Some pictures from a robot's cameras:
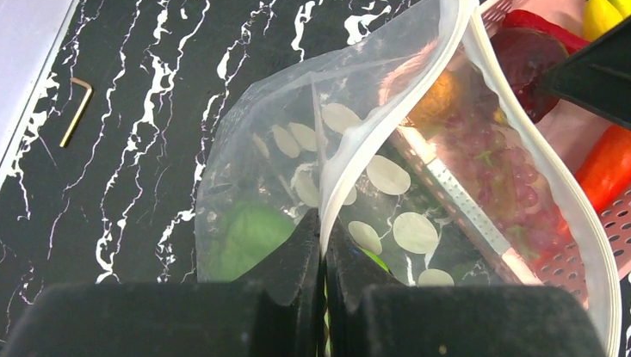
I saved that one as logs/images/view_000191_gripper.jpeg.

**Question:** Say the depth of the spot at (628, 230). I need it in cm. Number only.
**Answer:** 26.6

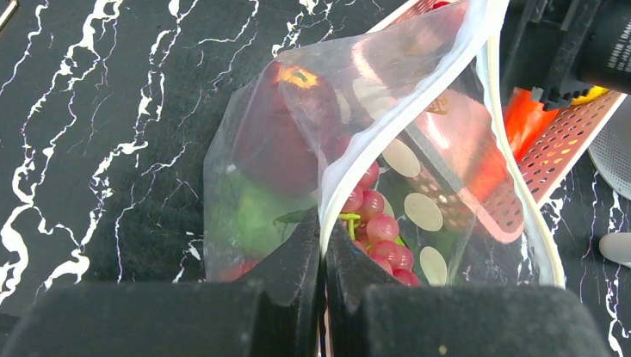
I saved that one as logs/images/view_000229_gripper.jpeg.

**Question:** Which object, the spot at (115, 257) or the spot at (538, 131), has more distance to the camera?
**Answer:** spot at (538, 131)

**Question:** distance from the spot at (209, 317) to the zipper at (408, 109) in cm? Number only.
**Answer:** 9.2

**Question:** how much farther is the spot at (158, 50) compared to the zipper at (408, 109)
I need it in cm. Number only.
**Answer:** 21.8

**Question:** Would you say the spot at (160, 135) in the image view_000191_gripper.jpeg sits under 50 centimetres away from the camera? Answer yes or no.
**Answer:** Yes

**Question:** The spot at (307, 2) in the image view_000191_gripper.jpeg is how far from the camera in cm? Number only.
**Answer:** 35.3

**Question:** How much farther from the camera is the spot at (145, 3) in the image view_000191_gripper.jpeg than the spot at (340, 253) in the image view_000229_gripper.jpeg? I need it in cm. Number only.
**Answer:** 25.2

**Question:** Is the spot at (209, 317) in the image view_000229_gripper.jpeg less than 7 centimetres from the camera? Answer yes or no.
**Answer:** Yes

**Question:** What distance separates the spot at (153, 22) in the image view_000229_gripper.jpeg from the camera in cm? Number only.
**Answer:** 33.0

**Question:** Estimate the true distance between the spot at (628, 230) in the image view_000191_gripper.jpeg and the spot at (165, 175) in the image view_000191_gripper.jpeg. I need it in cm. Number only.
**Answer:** 37.4

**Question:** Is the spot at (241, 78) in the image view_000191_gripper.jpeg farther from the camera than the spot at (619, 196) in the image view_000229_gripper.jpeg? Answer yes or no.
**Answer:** No

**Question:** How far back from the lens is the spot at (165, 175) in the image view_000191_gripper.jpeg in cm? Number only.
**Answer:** 33.2

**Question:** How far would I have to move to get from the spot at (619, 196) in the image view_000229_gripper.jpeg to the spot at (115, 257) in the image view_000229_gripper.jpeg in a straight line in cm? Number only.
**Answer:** 56.7

